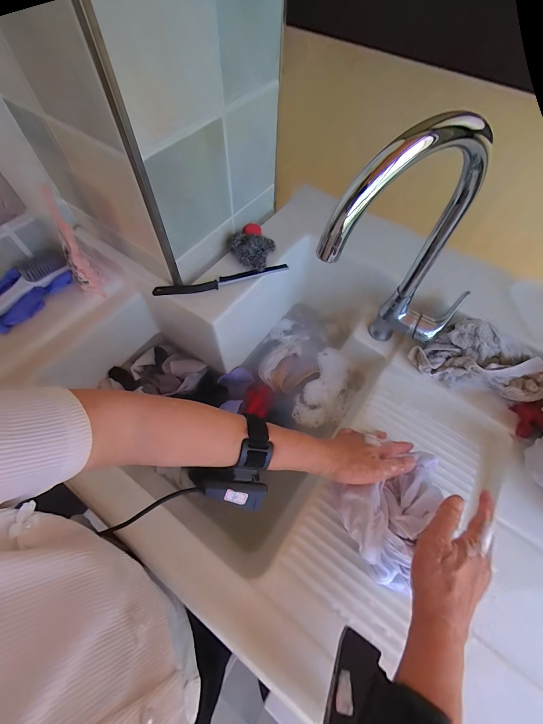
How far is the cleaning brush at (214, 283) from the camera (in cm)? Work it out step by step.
Opposite edges: (151, 293), (288, 267)
True size across the view ~ 22.5 cm
Apparent size = sqrt((288 - 151)**2 + (293 - 267)**2) = 139 px
Focal length ~ 300 px
Depth = focal length * true size / apparent size = 300 * 22.5 / 139 = 48.6 cm
